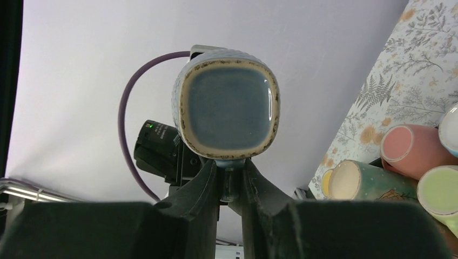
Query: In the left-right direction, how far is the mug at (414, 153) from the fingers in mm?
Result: right by 245 mm
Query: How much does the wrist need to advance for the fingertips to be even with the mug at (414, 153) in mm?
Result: 94 mm
